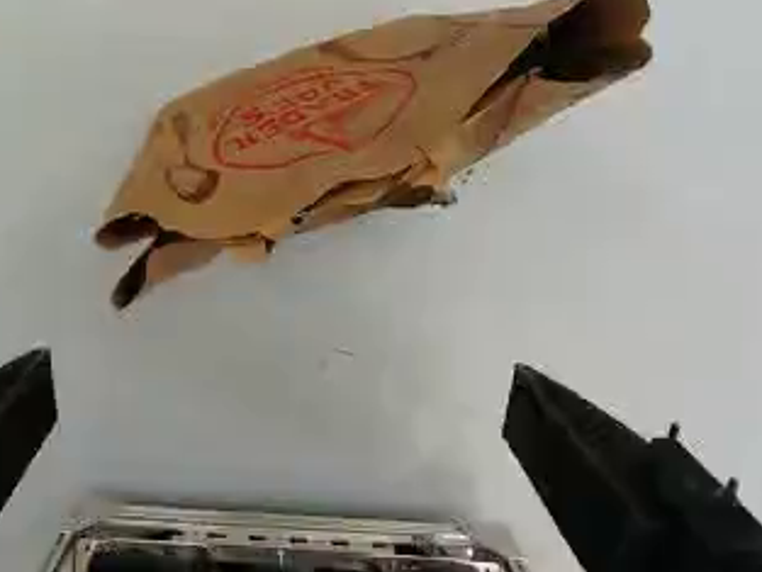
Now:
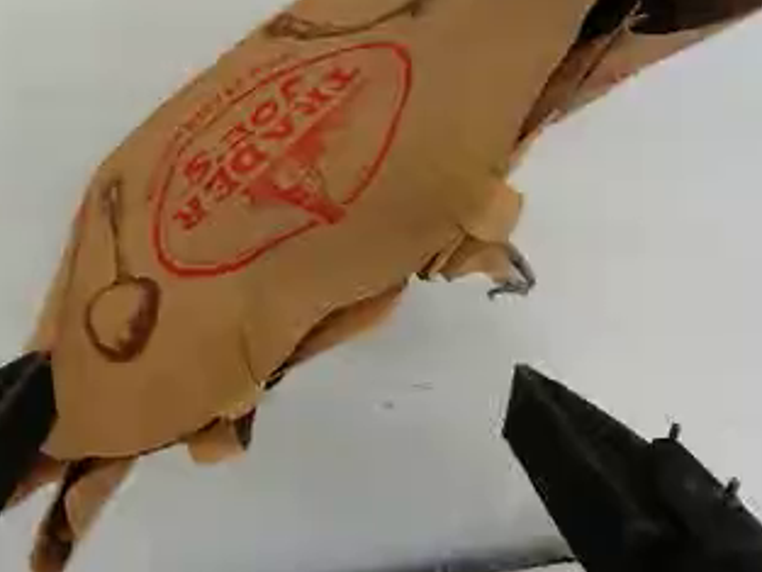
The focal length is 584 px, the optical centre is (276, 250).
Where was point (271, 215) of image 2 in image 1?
[305, 144]
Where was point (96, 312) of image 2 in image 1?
[173, 175]
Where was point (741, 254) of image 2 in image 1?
[602, 315]
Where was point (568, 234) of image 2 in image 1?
[485, 265]
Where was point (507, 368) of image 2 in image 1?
[416, 357]
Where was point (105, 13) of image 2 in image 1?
[204, 1]
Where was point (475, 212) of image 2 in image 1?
[435, 147]
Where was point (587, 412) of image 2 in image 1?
on the gripper
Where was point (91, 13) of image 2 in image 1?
out of view
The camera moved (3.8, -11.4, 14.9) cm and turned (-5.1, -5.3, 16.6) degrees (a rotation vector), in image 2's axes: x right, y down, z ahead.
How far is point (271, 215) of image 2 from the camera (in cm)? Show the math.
Same point in image 1: (305, 144)
Lens distortion: small
Corrected for the turn = (305, 144) rotated by (5.1, 5.3, -16.6) degrees = (320, 77)
Disparity in y = 77 - 215 = -138 px
Pixels from centre = 77 - 250 = -173 px
Depth = (focal length · move down - pixels from centre · move ahead) / disparity = (584 · (-11.4) - (-173) · 14.9) / (-138) = (-6657.6 - (-2577.7)) / (-138) = -4079.9 / (-138) = 29.6 cm
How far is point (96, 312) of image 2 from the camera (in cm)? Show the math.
Same point in image 1: (173, 175)
Lens distortion: small
Corrected for the turn = (173, 175) rotated by (5.1, 5.3, -16.6) degrees = (202, 149)
Disparity in y = 149 - 312 = -163 px
Pixels from centre = 149 - 250 = -101 px
Depth = (focal length · move down - pixels from centre · move ahead) / disparity = (584 · (-11.4) - (-101) · 14.9) / (-163) = (-6657.6 - (-1504.9)) / (-163) = -5152.7 / (-163) = 31.6 cm
